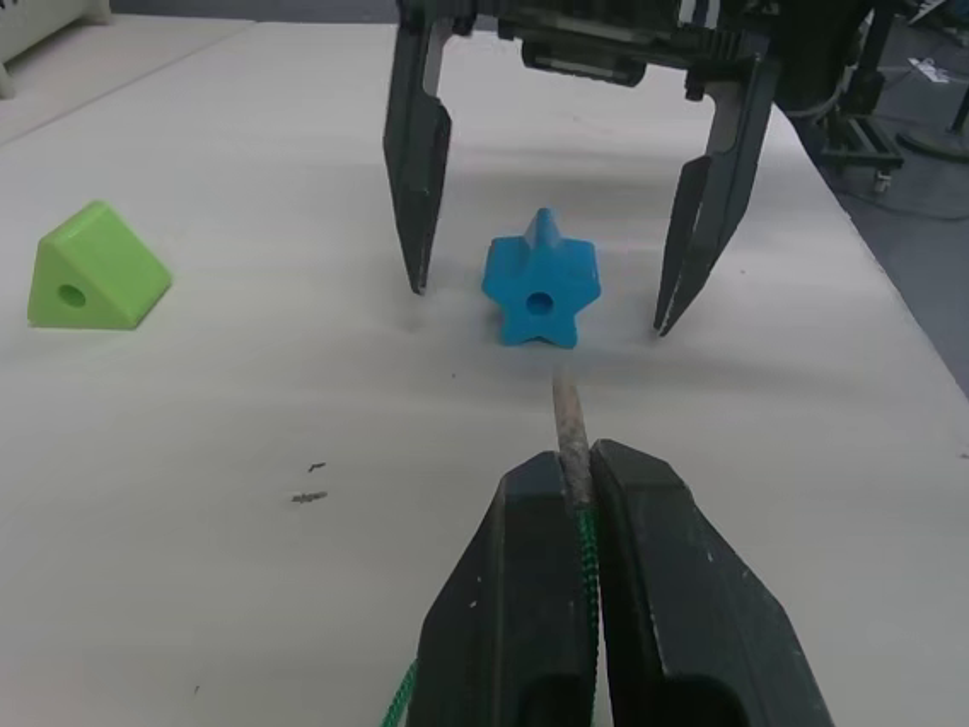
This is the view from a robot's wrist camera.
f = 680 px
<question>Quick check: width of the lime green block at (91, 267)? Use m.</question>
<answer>0.04m</answer>
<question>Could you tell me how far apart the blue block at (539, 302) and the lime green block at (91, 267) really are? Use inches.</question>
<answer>5in</answer>
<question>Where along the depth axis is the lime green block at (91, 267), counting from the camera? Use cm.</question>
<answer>19cm</answer>
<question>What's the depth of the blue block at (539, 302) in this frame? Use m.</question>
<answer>0.19m</answer>
